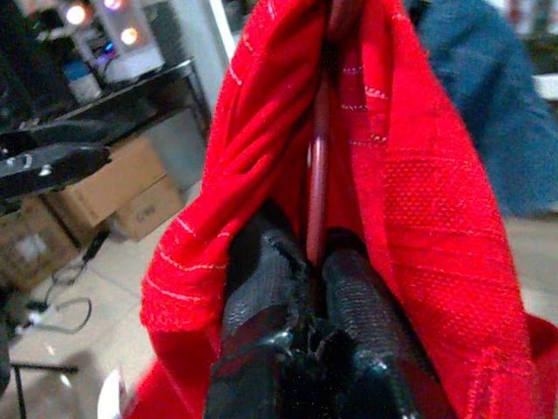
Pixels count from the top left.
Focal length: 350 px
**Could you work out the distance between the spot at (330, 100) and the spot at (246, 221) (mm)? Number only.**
37

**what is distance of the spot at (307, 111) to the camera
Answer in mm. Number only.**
90

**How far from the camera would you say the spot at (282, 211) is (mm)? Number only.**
84

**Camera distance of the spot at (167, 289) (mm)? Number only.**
74

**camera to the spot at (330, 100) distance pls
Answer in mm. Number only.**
87

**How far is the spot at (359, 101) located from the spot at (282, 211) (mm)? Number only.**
32

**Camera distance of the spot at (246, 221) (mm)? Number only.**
78

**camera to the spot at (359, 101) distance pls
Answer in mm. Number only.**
82

